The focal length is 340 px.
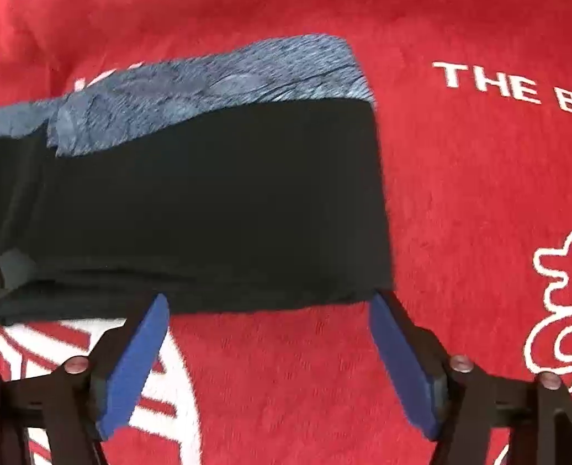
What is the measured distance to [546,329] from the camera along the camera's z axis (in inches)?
6.16

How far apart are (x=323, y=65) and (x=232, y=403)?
0.200 m

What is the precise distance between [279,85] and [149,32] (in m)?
0.163

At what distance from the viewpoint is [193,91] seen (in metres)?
0.183

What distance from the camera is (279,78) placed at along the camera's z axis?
0.179 meters

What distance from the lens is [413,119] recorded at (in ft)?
0.671

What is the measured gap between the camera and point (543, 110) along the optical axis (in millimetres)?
194

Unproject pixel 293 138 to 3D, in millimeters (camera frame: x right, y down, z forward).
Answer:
(4, -48, 170)

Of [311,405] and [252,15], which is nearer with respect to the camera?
[311,405]

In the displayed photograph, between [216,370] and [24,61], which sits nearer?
[216,370]

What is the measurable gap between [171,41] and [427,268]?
27.3 cm

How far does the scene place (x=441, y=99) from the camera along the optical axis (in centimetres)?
20.5

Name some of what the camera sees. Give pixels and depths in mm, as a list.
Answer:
- red blanket [469,191]: 187 mm

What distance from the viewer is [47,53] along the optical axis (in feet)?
0.819

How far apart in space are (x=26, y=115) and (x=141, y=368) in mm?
286

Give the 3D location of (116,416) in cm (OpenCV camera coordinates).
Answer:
(-4.1, 4.7, 6.6)

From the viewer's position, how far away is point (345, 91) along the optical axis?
176 millimetres
